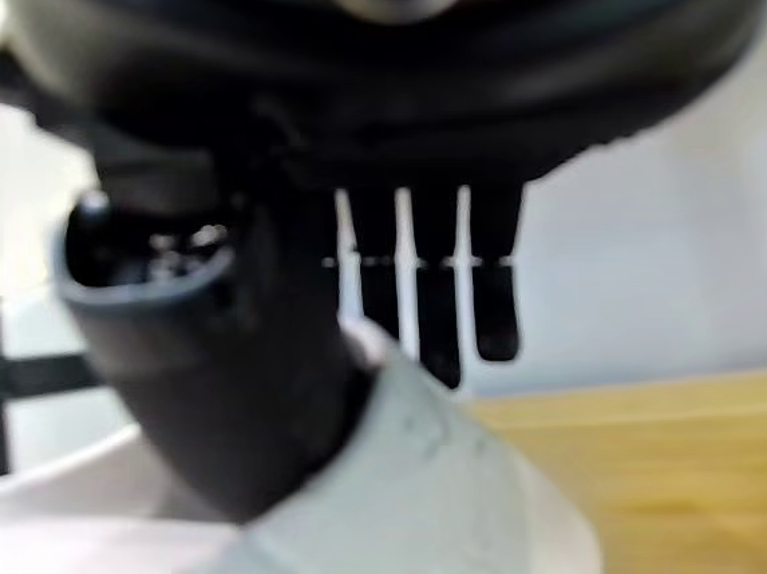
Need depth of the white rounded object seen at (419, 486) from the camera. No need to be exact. 3 inches
